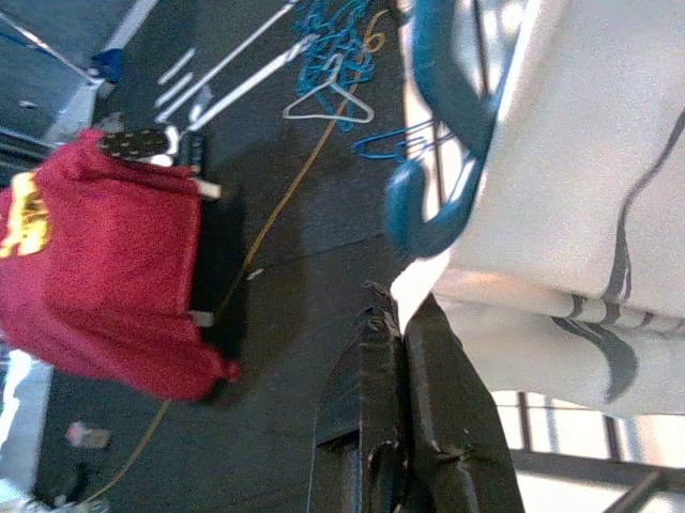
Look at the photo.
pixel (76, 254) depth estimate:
1.081 m.
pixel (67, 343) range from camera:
1.211 m.
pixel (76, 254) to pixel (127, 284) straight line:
0.159 m.
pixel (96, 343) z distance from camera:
1.099 m.
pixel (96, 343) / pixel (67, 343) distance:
0.186 m.
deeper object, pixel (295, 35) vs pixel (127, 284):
Pixel (295, 35).
